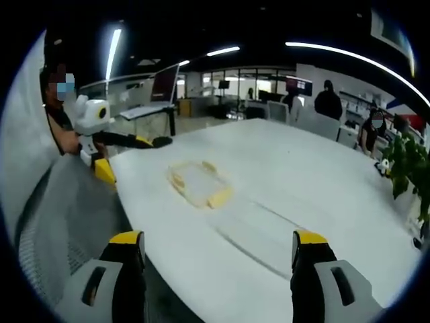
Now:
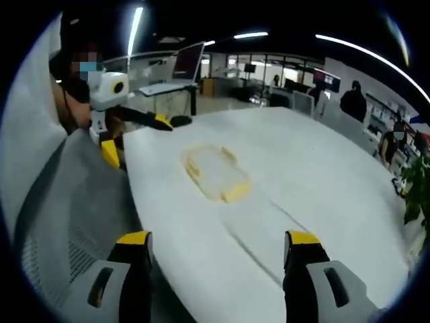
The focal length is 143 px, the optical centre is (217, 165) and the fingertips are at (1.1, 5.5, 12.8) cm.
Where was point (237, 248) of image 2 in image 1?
[231, 248]
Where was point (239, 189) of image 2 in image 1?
[223, 195]
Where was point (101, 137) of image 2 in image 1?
[93, 157]
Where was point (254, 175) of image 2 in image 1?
[236, 182]
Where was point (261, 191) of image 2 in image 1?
[243, 195]
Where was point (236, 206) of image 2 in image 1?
[222, 210]
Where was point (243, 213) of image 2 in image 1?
[230, 216]
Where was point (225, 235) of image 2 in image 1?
[216, 237]
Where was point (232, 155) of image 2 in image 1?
[213, 166]
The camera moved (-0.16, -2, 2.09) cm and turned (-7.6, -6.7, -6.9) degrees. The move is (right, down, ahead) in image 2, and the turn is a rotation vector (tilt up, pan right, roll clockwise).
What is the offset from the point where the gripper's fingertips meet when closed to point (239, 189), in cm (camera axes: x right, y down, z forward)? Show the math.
Same point in image 1: (223, 195)
Lens distortion: too large to triangulate
Estimated depth: about 28.8 cm
Right of the camera: about 4.6 cm
Down from the camera: about 4.9 cm
Offset = (right, down, depth) - fingertips = (4.6, 4.9, 28.8) - (1.1, 5.5, 12.8) = (3.5, -0.6, 16.0) cm
Would closing now pinch that exact spot? no
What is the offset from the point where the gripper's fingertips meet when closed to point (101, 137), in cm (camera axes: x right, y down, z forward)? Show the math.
Same point in image 1: (93, 157)
Lens distortion: too large to triangulate
Estimated depth: about 16.3 cm
Right of the camera: about -17.9 cm
Down from the camera: about -4.3 cm
Offset = (right, down, depth) - fingertips = (-17.9, -4.3, 16.3) - (1.1, 5.5, 12.8) = (-19.0, -9.8, 3.5) cm
Would closing now pinch that exact spot? no
